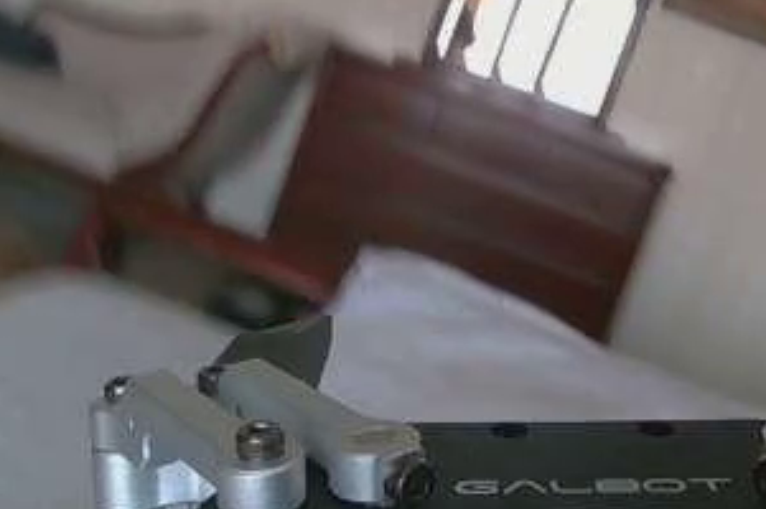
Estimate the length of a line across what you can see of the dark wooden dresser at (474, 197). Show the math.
True span ≈ 110.3 cm
Edge pixels: (300, 143), (638, 249)
Apparent span = √((638 − 300)² + (249 − 143)²) = 354 px
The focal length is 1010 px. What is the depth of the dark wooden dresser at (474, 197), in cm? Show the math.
Depth = focal length × true span / apparent span = 1010 × 110.3 / 354 = 314.7 cm
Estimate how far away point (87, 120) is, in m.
3.017
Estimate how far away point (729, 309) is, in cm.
355.4
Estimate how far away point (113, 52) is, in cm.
350.2
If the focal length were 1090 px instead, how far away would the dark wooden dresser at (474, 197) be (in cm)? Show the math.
Depth = focal length × true span / apparent span = 1090 × 110.3 / 354 = 339.6 cm
